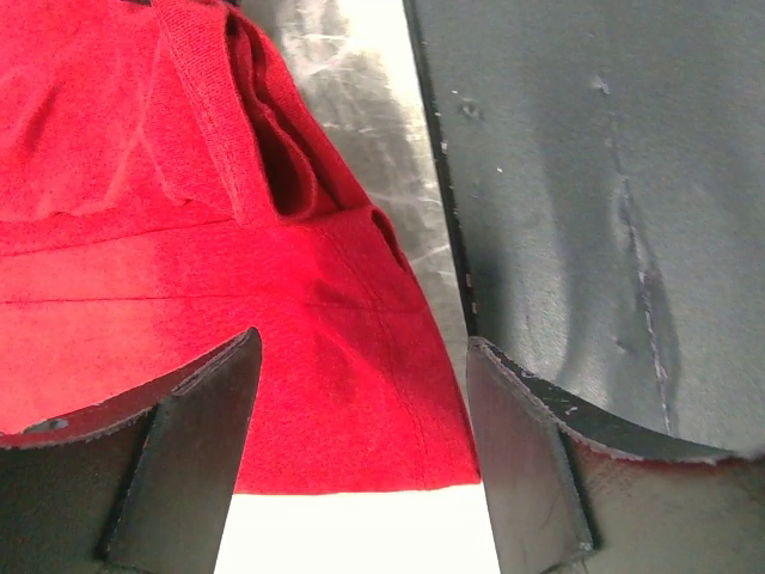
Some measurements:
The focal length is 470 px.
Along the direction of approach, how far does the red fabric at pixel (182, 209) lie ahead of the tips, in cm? 7.3
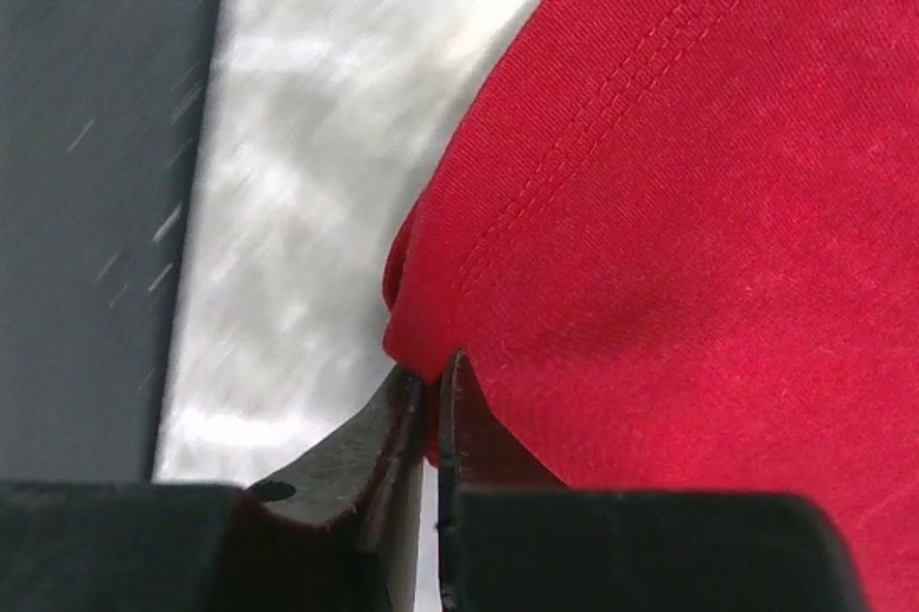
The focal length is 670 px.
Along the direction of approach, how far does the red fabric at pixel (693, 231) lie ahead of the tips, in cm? 1.4
